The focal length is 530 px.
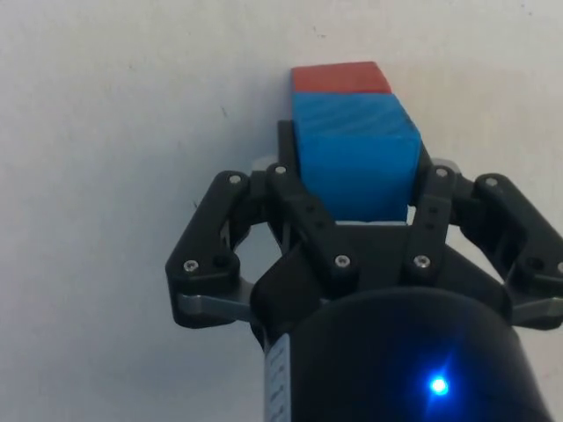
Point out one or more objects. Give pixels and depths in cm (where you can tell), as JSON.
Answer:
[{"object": "blue cube", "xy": [354, 156]}, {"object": "red cube", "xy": [339, 79], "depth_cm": 28.6}]

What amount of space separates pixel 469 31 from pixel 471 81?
2.9 centimetres

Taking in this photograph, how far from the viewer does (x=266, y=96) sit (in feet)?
1.059

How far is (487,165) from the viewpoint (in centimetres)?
35.0

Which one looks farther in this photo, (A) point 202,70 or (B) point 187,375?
(B) point 187,375

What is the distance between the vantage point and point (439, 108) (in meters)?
0.329

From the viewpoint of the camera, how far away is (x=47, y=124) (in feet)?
1.080

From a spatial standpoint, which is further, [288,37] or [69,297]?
[69,297]

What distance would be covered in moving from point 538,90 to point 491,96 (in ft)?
0.093

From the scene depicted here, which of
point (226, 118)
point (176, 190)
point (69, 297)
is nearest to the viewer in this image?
point (226, 118)

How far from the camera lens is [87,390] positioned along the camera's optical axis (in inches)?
17.61

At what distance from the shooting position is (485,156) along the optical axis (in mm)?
346

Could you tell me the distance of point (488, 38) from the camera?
12.17 inches

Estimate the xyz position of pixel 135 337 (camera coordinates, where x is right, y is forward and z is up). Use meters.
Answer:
(-0.115, 0.419, -0.091)

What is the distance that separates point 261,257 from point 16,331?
0.200 metres

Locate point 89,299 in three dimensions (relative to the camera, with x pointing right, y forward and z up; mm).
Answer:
(-144, 399, -58)

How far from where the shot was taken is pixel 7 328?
0.411 meters

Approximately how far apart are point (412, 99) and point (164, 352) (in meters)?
0.268
